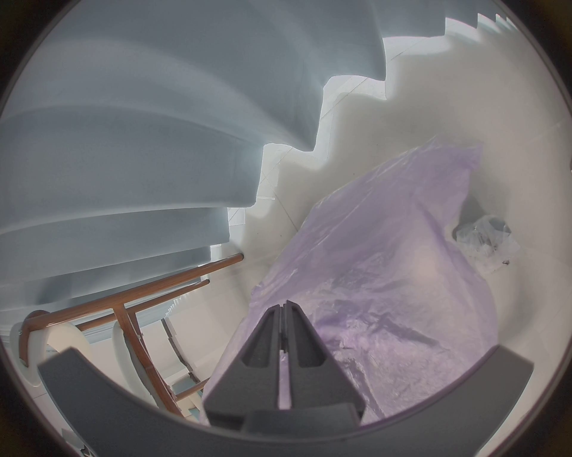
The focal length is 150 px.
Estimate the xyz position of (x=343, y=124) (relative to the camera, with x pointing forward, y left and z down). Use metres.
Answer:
(0.282, -0.125, -0.224)

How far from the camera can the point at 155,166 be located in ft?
0.592

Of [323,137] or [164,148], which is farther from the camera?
[323,137]

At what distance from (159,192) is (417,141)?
0.456 metres

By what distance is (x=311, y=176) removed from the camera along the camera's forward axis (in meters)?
0.342

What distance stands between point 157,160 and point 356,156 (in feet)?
1.169

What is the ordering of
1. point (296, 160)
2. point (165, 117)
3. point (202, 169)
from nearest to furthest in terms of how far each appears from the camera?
1. point (165, 117)
2. point (202, 169)
3. point (296, 160)

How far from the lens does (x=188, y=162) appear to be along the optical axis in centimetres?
22.4

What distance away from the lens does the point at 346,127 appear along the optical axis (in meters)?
0.279

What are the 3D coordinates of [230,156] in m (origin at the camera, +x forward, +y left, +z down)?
(0.288, 0.113, -0.148)

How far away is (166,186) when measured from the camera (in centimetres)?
20.5

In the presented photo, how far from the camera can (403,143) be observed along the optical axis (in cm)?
22.2

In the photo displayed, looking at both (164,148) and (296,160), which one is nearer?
(164,148)

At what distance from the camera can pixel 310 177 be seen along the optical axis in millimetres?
343

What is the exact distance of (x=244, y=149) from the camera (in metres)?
0.310

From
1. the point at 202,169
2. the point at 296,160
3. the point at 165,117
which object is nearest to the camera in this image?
the point at 165,117

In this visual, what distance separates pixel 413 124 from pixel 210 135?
14.95 inches

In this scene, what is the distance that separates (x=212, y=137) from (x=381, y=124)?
1.071 ft

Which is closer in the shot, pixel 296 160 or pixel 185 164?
pixel 185 164

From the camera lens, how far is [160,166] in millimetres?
187

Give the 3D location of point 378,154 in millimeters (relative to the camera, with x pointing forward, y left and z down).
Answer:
(254, -179, -145)

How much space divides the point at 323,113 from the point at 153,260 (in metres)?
0.556

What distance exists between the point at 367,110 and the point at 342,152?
0.358 ft
